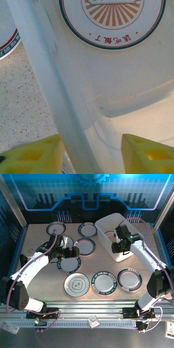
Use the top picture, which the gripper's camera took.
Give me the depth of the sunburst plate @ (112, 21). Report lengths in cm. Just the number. 25.0
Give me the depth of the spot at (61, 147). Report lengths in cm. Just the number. 9.4
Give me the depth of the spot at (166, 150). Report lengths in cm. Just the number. 6.8
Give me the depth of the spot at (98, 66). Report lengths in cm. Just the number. 25.1
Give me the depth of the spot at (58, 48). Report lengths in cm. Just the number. 25.5
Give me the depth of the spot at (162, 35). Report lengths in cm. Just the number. 25.3
